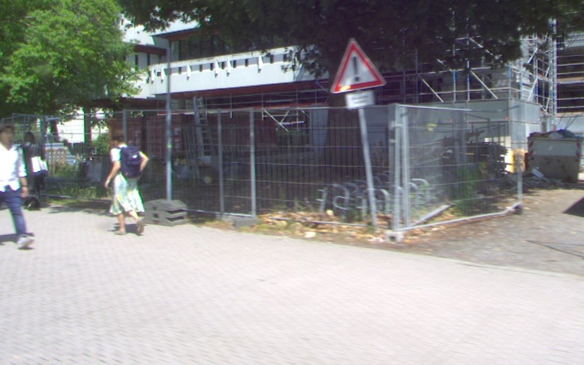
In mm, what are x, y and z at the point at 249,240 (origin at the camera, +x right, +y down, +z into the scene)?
(-606, 819, 8066)

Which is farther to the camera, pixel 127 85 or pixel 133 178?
pixel 127 85

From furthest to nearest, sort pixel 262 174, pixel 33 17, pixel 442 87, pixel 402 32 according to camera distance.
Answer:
pixel 33 17, pixel 442 87, pixel 262 174, pixel 402 32

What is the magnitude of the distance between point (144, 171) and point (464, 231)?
204 inches

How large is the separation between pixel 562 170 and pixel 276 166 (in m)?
10.4

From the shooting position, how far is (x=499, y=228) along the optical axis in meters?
8.49

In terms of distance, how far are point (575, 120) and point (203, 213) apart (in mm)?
26781

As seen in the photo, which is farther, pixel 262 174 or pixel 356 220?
pixel 262 174

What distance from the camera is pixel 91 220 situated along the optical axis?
33.8 ft

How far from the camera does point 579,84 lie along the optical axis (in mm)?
31245

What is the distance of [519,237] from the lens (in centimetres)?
786

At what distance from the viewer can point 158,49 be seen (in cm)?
5041

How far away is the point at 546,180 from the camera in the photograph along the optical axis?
16.1 m

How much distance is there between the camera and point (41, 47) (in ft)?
87.0

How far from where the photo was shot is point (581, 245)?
282 inches

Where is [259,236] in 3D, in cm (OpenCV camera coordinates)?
(-47, 80, 847)

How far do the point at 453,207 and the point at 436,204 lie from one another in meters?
0.52

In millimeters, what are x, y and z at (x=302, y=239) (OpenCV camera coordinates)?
(181, 809, 8029)

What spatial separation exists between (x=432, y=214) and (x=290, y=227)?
244 cm

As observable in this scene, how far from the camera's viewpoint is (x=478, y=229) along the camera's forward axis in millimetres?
8466

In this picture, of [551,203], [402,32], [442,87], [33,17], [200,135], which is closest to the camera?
[551,203]

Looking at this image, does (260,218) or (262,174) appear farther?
(262,174)

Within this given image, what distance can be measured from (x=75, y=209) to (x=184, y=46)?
34507 millimetres
